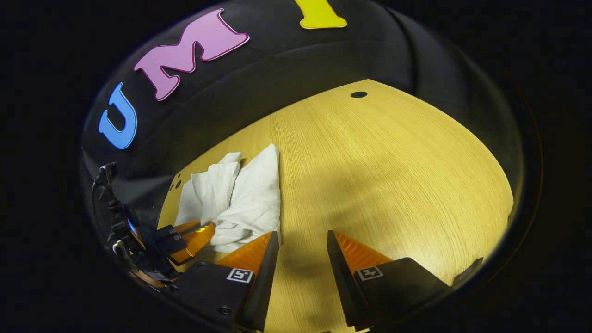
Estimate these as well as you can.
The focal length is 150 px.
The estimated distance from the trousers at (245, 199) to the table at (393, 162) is 24.8 cm.
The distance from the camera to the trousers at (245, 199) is 23.5 cm.
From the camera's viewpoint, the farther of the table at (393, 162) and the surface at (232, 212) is the surface at (232, 212).
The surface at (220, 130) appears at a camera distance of 48.9 cm.
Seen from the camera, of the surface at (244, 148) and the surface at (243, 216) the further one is the surface at (244, 148).
